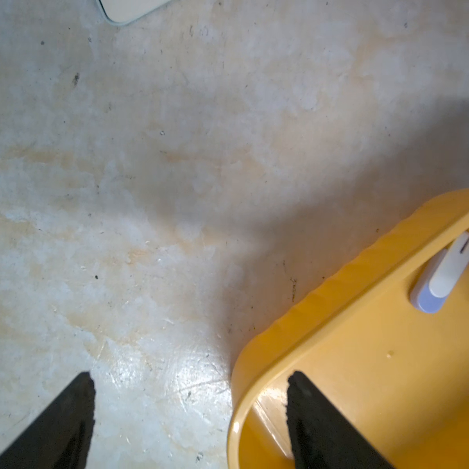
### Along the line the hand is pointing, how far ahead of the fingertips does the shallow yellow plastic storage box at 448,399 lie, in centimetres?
Still 5.7 centimetres.

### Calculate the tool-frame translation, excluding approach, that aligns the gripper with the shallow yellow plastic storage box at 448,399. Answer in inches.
Move 7.2 inches to the right and 3.8 inches down.

